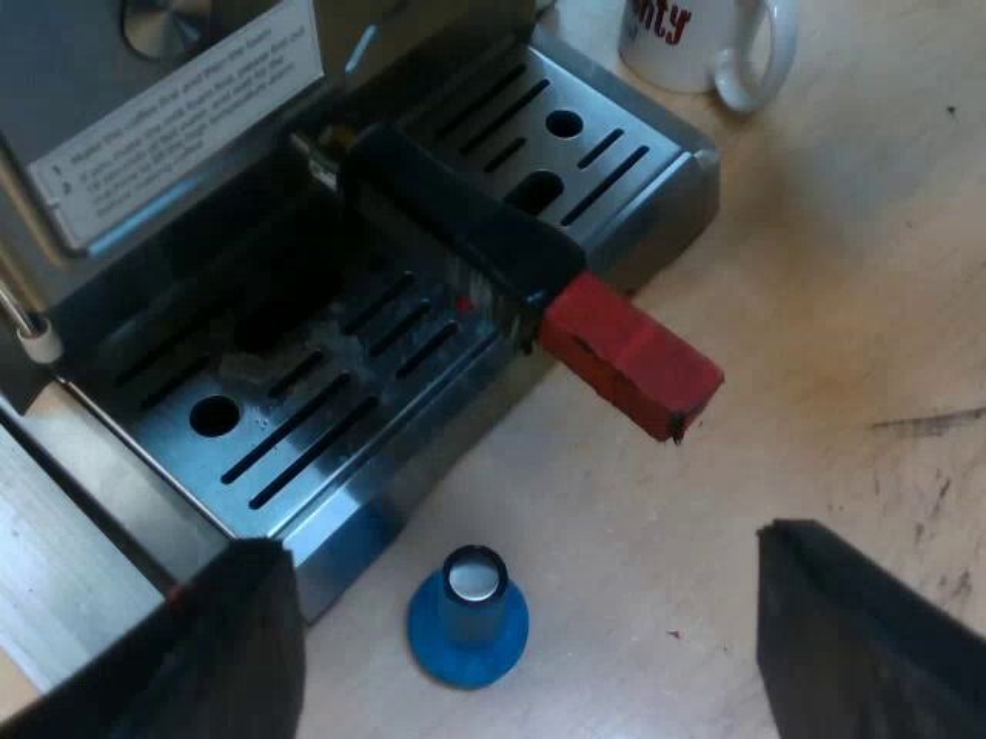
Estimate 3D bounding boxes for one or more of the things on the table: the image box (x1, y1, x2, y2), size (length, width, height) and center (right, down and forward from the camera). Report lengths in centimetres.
blue coffee tamper: [408, 545, 528, 690]; [4.8, 3.9, 7.0]; [-1.0, 9.8, 36.3] cm

